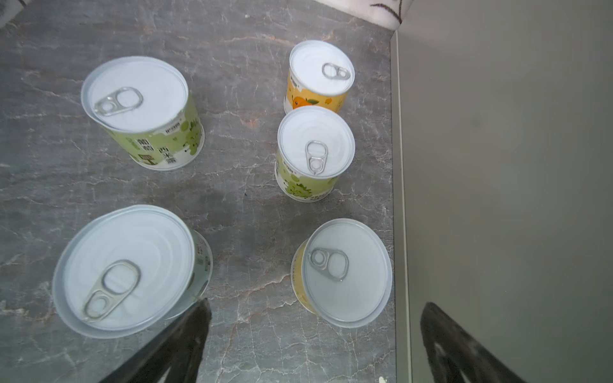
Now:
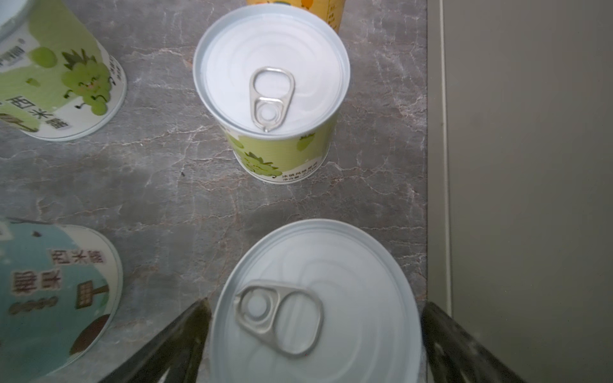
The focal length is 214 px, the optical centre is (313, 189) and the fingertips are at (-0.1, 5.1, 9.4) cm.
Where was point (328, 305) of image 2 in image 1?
[350, 258]
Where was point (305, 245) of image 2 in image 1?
[339, 231]
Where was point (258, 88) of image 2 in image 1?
[309, 151]
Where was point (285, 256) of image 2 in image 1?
[330, 235]
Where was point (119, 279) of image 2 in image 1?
[211, 259]
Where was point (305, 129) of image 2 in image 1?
[335, 174]
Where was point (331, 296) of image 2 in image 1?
[351, 254]
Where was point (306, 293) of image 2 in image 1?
[340, 252]
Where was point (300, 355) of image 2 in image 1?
[339, 279]
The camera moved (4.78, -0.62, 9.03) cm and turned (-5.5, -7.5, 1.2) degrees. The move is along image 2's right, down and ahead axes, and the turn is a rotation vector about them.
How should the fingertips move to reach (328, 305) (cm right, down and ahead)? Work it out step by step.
Match in image 1: (350, 258)
Lens distortion: small
Without the rotation = (350, 258) rotated by (5.5, 7.5, -1.2) degrees = (380, 237)
Parallax in y = 237 - 305 = -68 px
Pixels from centre = 237 - 189 = 48 px
Depth = (focal length · move down - pixels from centre · move ahead) / parallax = (214 · (-0.62) - 48 · 9.03) / (-68) = (-132.68 - 433.44) / (-68) = -566.12 / (-68) = 8.3 cm
Right of the camera ≈ 0.6 cm
Down from the camera ≈ 4.2 cm
Offset = (right, down, depth) - fingertips = (0.6, 4.2, 8.3) - (-0.1, 5.1, 9.4) = (0.7, -0.9, -1.1) cm
Between the fingers? maybe
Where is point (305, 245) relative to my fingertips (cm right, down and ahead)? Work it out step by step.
Match in image 1: (339, 231)
Lens distortion: small
Without the rotation = (339, 231) rotated by (5.5, 7.5, -1.2) degrees = (368, 210)
Parallax in x = 368 - 305 = 63 px
Pixels from centre = 368 - 313 = 55 px
Depth = (focal length · move right - pixels from centre · move ahead) / parallax = (214 · 4.78 - 55 · 9.03) / 63 = (1022.92 - 496.65) / 63 = 526.27 / 63 = 8.4 cm
Right of the camera = (x - centre x) · depth / focal length = (305 - 313) · 8.4 / 214 = -0.3 cm
Down from the camera = (y - centre y) · depth / focal length = (245 - 189) · 8.4 / 214 = 2.2 cm
Offset = (right, down, depth) - fingertips = (-0.3, 2.2, 8.4) - (-0.1, 5.1, 9.4) = (-0.2, -2.9, -1.0) cm
Between the fingers? no
